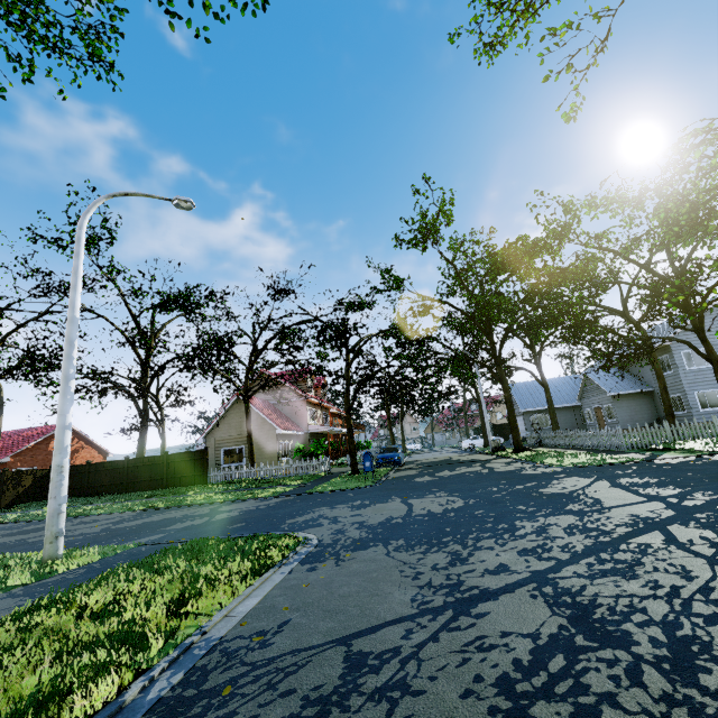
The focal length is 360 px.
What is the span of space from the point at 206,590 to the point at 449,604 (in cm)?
296

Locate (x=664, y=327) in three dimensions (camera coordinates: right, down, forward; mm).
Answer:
(26345, -2755, 30938)

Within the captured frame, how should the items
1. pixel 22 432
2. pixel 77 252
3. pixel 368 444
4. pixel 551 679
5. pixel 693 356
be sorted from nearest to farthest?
pixel 551 679 < pixel 77 252 < pixel 693 356 < pixel 22 432 < pixel 368 444

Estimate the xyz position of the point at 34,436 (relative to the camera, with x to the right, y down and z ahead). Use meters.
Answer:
(-30.36, 7.29, 33.56)

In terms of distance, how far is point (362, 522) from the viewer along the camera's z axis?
764 centimetres

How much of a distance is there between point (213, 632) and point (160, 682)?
73 centimetres

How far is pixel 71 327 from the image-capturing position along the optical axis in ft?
25.7

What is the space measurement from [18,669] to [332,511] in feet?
23.2

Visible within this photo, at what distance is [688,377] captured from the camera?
25.8 m

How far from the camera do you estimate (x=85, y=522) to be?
43.6 feet

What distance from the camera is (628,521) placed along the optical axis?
18.0 feet

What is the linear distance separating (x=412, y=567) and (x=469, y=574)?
771 millimetres

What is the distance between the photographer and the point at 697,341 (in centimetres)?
2623

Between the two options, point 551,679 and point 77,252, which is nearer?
point 551,679

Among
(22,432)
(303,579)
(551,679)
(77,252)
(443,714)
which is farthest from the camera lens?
(22,432)

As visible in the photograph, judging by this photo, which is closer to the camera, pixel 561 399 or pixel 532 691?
pixel 532 691

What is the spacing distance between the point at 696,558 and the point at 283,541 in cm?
576

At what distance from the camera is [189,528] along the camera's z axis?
30.5 feet

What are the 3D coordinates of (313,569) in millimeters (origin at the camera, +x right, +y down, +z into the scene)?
(-622, 2879, 4914)

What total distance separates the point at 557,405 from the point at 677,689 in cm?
4034

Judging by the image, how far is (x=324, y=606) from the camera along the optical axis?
12.1 feet

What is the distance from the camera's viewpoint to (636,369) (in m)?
30.9

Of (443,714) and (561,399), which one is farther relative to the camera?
(561,399)
